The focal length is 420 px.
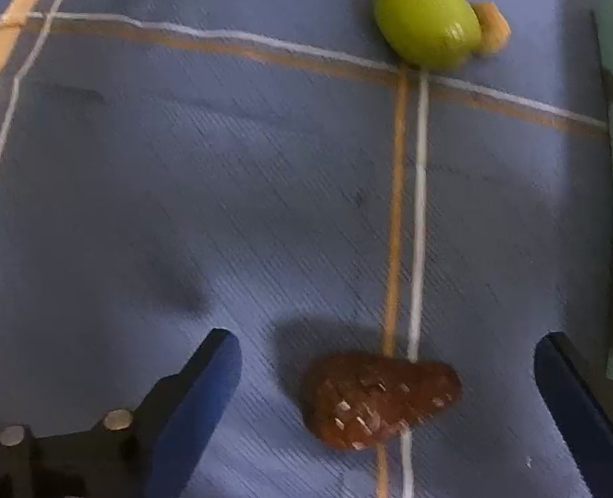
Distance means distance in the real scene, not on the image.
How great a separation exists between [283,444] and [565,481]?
11.7 centimetres

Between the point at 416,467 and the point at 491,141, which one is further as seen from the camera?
the point at 491,141

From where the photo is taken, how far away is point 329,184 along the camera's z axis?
149mm

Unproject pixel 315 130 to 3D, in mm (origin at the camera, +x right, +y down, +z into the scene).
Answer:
(3, -45, 153)

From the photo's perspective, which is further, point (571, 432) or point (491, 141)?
point (491, 141)

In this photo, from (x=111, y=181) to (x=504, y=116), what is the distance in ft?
0.54

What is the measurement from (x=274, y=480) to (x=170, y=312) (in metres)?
0.07

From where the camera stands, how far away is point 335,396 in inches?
4.51

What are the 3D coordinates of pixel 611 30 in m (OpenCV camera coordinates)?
(0.156, -0.115, 0.151)

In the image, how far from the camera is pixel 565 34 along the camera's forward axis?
0.16 m

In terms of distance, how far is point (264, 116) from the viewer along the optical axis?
0.503ft

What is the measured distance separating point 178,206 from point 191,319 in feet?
0.13

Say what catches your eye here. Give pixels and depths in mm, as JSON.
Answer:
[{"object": "dark brown scaly fruit", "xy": [379, 395], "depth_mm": 115}]

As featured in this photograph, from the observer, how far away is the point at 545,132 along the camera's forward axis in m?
0.15

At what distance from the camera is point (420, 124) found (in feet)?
0.51

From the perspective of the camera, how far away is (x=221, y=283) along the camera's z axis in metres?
0.14

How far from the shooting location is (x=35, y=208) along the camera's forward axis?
146 mm
